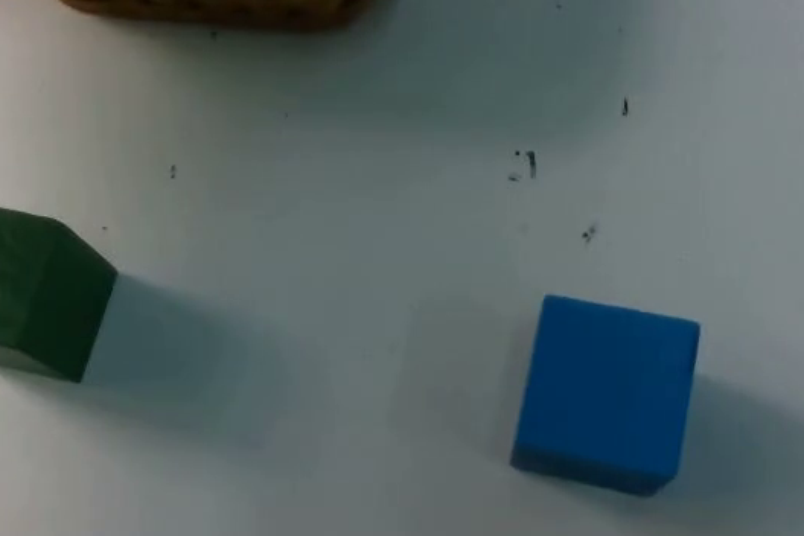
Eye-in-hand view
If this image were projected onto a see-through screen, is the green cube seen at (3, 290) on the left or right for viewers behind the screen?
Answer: right
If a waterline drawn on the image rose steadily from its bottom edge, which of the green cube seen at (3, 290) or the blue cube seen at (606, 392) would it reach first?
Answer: the blue cube
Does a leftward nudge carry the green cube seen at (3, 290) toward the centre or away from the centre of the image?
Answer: away from the centre
